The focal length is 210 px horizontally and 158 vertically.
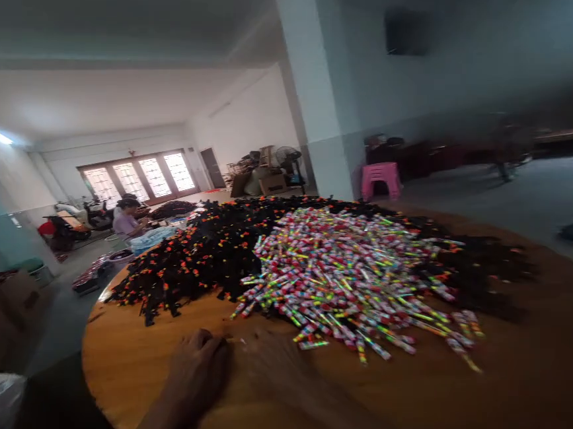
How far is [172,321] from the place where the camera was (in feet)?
1.528

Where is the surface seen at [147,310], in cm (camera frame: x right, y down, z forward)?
(-36.4, 35.1, 48.4)

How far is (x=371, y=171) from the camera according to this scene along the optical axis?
10.229 ft

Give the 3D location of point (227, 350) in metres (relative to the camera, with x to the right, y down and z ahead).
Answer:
(-0.112, 0.341, 0.396)

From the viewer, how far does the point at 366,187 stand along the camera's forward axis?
3.288 m

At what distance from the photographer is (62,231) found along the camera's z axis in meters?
3.958

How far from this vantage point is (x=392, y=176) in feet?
9.706

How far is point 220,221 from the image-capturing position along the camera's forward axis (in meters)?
0.645

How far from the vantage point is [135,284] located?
56.6 centimetres

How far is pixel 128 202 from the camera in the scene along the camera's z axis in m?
2.055

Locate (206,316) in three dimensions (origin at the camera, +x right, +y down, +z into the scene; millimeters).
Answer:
(-188, 327, 481)

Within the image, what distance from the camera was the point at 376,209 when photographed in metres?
0.845
